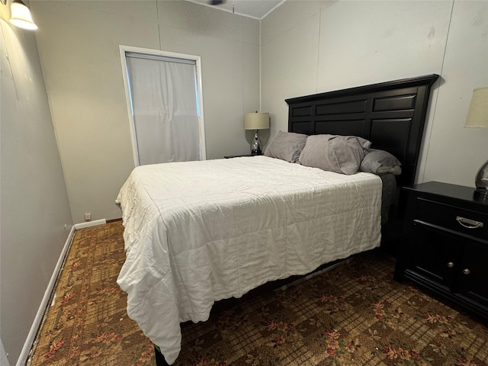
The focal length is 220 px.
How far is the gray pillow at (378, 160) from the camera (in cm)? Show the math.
Edges: (360, 163), (401, 169)
Physical size ≈ 35.9 cm
Size in pixels = sqrt((401 - 360)^2 + (169 - 163)^2) = 41 px
Depth = focal length * physical size / size in pixels = 220 * 35.9 / 41 = 192.6 cm
